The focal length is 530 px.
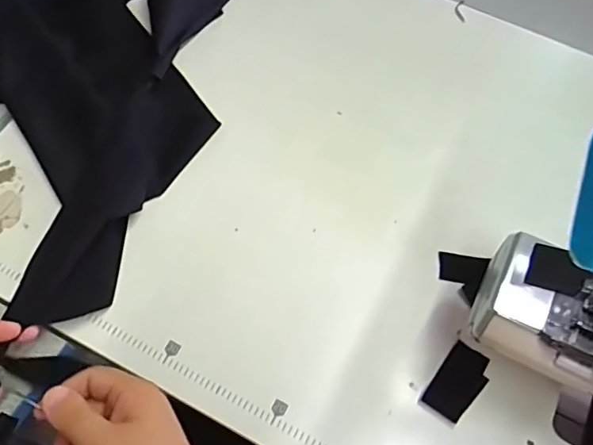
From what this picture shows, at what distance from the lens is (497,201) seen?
0.502 meters

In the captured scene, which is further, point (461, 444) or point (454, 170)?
point (454, 170)

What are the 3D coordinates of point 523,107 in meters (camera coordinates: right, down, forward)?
(0.236, -0.119, 0.548)

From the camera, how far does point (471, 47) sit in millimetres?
614

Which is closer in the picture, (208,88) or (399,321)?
(399,321)

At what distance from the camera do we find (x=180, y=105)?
534mm

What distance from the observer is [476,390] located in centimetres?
42.5

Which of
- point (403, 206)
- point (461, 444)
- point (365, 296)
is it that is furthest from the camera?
point (403, 206)

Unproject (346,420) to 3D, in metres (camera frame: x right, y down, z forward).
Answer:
(0.040, 0.158, 0.423)

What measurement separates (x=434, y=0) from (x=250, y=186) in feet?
1.132

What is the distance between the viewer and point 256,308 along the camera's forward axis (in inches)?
18.62

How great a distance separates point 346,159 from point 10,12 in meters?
0.384

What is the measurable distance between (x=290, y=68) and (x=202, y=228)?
21.2 cm

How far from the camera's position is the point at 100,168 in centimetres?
46.1

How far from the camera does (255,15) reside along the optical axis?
0.623 m

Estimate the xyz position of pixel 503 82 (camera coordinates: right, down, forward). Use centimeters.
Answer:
(22.7, -15.3, 57.8)

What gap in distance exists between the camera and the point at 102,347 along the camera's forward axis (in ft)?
1.448

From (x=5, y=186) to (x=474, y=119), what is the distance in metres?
0.473

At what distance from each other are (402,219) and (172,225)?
0.214 metres

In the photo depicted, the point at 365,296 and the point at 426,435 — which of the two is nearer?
the point at 426,435

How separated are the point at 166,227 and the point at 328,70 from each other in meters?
0.255

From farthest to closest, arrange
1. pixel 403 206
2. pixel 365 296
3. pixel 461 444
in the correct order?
pixel 403 206, pixel 365 296, pixel 461 444

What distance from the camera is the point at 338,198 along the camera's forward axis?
0.505 m
